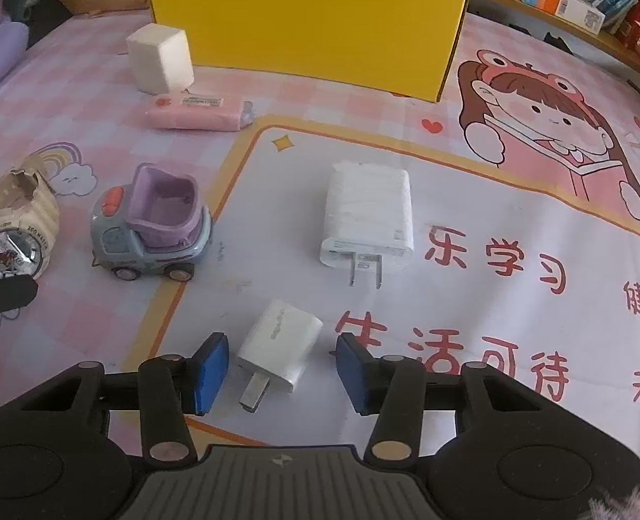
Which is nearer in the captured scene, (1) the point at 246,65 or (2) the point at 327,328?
(2) the point at 327,328

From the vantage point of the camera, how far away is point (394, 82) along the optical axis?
266mm

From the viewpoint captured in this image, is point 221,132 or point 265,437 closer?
point 265,437

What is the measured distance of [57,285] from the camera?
17.1 cm

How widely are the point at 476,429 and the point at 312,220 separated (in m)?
0.16

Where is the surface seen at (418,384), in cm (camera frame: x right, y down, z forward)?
(2.5, 3.0, 8.8)

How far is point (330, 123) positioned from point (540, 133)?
0.18m

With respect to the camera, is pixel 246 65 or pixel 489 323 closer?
pixel 489 323

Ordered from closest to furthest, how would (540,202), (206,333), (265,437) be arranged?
(265,437)
(206,333)
(540,202)

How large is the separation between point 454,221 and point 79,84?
0.33 meters

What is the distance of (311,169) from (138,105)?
15.2 cm

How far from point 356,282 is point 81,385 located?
0.14m

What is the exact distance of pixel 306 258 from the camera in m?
0.19

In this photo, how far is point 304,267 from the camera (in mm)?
190

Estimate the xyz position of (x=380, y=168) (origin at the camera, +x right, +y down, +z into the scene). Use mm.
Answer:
(32, -47, 193)

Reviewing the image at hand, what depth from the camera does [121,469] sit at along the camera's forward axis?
0.04 metres

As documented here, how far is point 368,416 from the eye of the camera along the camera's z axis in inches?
6.07

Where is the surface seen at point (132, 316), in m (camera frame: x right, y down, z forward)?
(-0.091, 0.028, 0.168)

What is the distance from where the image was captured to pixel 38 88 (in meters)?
0.27

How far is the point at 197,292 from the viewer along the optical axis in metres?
0.18

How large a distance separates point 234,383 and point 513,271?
0.16m

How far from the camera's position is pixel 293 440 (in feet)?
0.48

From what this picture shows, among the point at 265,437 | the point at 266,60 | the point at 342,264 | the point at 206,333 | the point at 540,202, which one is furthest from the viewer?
the point at 266,60
